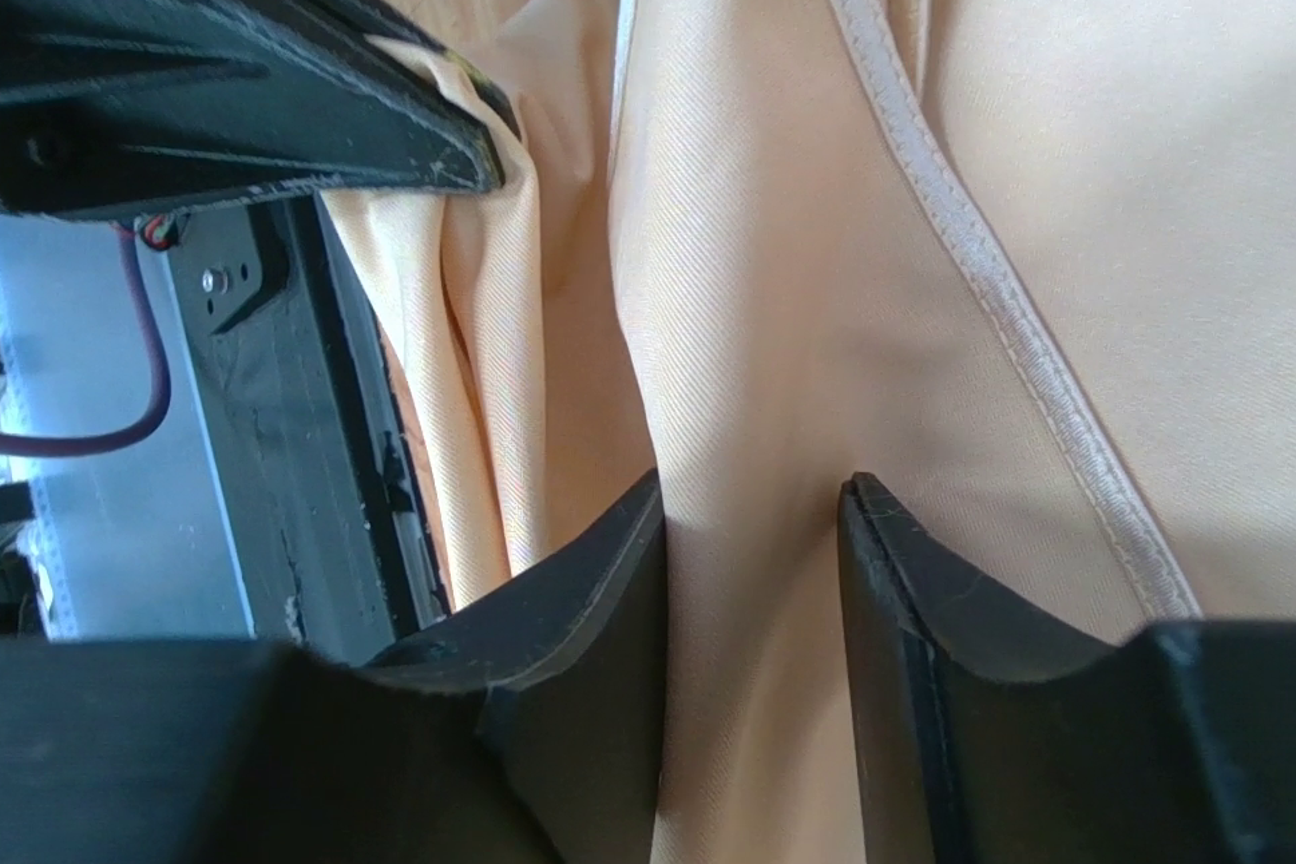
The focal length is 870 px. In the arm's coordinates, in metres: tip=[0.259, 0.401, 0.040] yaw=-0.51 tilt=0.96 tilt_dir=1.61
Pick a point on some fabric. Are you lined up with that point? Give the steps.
Fabric: at (1077, 216)
Where the gripper would land if it went straight down: (831, 466)
Error right in the picture ≈ 0.047 m
Error up in the picture ≈ 0.045 m
Picture right, in the arm's axes = (cos(yaw), sin(yaw)) = (cos(-0.51), sin(-0.51)) = (0.873, -0.488)
Picture up, in the arm's axes = (-sin(yaw), cos(yaw)) = (0.488, 0.873)
Move = error right * picture right + error up * picture up = 0.047 * (0.873, -0.488) + 0.045 * (0.488, 0.873) = (0.063, 0.016) m
Target = tip + move = (0.259, 0.401) + (0.063, 0.016) = (0.322, 0.417) m
Length of the move = sqrt(0.063^2 + 0.016^2) = 0.065 m
Lined up (within 0.02 m)? 0.065 >= 0.02, so no
